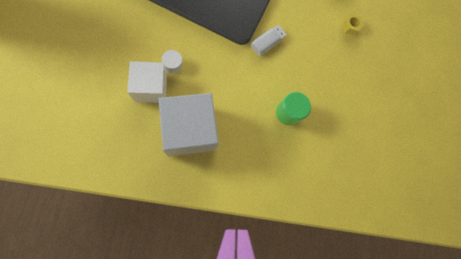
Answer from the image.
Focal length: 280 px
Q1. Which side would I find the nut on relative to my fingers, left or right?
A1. right

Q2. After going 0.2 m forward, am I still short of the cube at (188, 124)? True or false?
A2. false

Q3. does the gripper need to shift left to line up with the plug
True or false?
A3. false

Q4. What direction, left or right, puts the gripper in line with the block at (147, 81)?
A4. left

